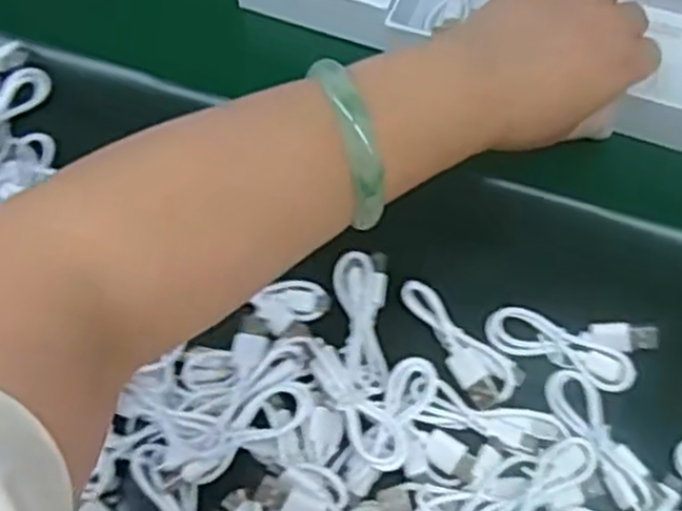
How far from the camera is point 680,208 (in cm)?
49.1

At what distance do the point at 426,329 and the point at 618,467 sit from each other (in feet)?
0.346

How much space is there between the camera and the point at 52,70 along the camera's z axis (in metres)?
0.464

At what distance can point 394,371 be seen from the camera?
1.237 feet

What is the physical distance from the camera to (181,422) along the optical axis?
0.363 metres

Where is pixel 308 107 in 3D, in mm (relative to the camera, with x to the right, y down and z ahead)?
(-12, -56, 311)

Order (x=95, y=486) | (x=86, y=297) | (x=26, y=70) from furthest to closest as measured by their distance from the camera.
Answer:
(x=26, y=70) → (x=95, y=486) → (x=86, y=297)

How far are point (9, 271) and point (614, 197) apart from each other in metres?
0.381

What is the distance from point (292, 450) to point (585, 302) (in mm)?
223

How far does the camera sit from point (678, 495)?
0.359 m

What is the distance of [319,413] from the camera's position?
37.1 centimetres

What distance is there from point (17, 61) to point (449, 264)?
282 mm

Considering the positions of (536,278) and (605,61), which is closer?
(605,61)

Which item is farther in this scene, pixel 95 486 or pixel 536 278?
pixel 536 278

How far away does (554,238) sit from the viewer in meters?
0.499

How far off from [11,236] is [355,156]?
0.127 meters

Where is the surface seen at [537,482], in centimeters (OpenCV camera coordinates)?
(8.4, 9.7, 35.0)

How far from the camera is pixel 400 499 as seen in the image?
0.348 m

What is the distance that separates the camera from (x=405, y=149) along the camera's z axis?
34.6 cm

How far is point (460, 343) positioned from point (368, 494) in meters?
0.083

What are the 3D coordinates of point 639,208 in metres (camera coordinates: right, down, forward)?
(0.183, -0.029, 0.502)

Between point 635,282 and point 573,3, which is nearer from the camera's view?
point 573,3

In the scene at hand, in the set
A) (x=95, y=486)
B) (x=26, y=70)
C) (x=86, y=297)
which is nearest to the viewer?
(x=86, y=297)
